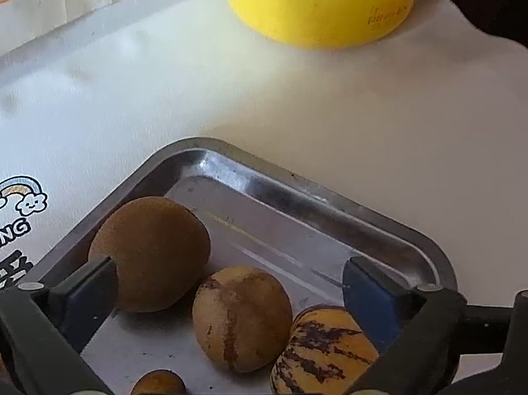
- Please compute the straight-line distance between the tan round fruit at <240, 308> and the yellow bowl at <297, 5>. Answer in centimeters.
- Around 22.3 cm, point to point.
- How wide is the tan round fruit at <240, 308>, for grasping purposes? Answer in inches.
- My estimate is 1.9 in.
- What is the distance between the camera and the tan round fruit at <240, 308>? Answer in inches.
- The depth is 8.2 in.
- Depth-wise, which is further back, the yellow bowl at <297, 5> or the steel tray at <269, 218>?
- The yellow bowl sits farther back.
